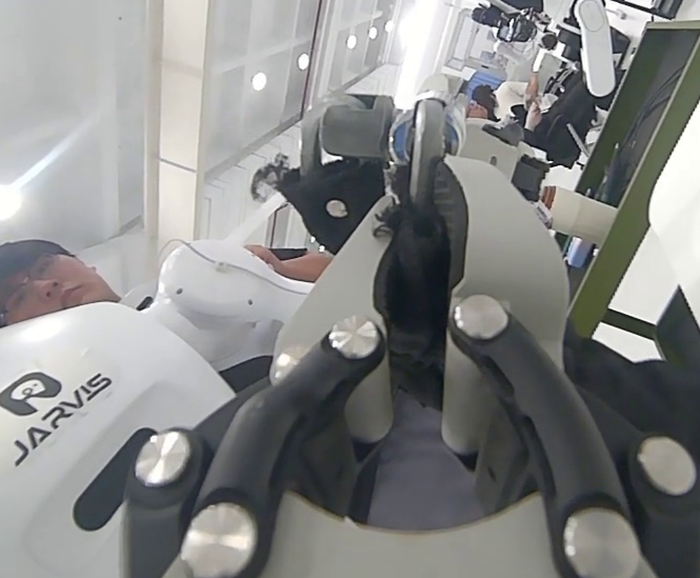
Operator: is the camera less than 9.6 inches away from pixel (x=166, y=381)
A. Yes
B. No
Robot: B
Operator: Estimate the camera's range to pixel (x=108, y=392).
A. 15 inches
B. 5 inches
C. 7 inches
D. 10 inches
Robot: A
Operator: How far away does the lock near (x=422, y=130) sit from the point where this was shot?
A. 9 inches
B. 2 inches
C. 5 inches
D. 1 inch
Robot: C
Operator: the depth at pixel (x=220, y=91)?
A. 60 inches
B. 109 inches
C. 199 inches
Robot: C
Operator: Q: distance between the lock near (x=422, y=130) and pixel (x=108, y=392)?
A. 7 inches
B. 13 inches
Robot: B
